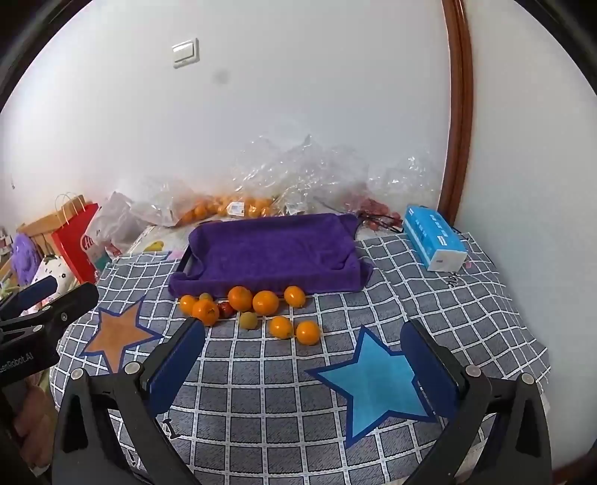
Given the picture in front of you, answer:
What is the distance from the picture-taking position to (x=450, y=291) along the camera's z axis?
0.347 m

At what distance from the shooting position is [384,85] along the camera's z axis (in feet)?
1.562

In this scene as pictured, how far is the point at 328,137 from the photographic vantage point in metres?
0.576

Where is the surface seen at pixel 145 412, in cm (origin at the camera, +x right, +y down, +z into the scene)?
(-4.6, 4.6, 4.3)

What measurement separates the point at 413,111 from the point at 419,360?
0.677 meters

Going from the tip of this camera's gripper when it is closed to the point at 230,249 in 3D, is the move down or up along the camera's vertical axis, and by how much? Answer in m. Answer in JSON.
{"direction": "up", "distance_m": 0.048}

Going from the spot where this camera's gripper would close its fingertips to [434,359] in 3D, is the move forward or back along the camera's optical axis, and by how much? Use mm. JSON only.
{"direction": "back", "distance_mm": 56}

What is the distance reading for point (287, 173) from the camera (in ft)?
1.885

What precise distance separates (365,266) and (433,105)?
53.6cm

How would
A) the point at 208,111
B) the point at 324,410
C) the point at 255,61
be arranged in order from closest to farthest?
1. the point at 324,410
2. the point at 255,61
3. the point at 208,111

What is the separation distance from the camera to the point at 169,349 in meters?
0.076

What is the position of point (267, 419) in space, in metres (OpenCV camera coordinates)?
(-0.041, 0.190, 0.214)

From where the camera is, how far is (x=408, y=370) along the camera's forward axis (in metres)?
0.250

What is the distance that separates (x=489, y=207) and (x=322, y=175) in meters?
0.462

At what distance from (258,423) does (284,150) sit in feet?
2.042

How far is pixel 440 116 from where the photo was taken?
1.666ft

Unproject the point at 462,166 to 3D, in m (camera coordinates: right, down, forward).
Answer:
(0.481, -0.268, 0.538)

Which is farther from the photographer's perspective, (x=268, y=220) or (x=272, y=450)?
(x=268, y=220)

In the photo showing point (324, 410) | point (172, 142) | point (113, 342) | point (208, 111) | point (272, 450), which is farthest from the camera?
point (172, 142)

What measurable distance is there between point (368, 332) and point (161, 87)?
0.827 m

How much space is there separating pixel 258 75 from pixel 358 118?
0.300 meters

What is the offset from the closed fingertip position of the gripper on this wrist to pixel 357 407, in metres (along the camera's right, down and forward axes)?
(0.062, 0.143, 0.092)

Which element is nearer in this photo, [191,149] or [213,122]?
[213,122]

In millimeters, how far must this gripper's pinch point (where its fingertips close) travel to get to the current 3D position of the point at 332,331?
206

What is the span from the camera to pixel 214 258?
459 mm

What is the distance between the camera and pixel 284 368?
0.267m
